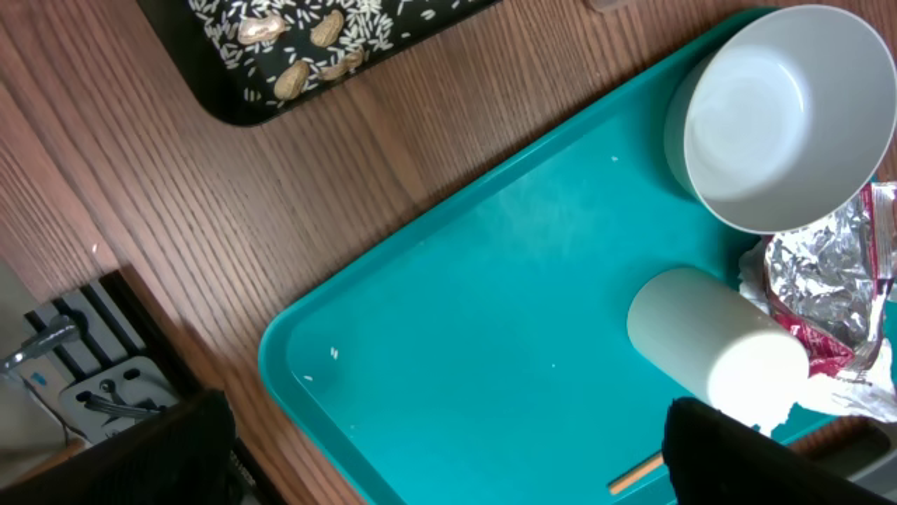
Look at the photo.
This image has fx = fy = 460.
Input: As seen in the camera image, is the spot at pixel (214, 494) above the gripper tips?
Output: nope
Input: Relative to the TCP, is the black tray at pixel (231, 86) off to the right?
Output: nope
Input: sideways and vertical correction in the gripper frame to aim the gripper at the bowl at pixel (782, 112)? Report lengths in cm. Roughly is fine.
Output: 21 right, 3 up
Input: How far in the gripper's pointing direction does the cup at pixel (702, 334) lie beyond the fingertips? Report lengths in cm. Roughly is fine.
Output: 14
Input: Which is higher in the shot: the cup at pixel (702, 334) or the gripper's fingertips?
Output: the cup at pixel (702, 334)
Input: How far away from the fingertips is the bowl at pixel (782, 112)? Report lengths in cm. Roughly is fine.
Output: 31
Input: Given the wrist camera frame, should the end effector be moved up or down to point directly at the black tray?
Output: up
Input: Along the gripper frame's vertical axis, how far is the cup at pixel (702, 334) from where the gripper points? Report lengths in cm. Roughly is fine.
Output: 8 down
